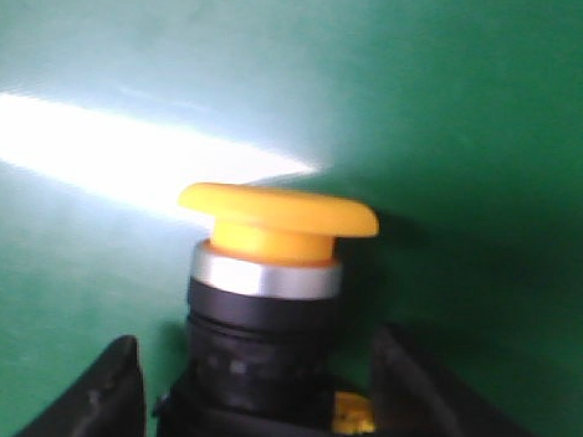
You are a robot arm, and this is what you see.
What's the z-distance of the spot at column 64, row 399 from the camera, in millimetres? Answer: around 88 millimetres
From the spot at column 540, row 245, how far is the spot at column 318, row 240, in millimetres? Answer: around 51 millimetres
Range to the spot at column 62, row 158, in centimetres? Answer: around 13.3 centimetres
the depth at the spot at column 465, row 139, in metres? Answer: around 0.129 metres
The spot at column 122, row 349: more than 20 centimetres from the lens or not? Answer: no
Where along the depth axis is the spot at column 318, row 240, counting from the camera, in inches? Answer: around 4.2 inches
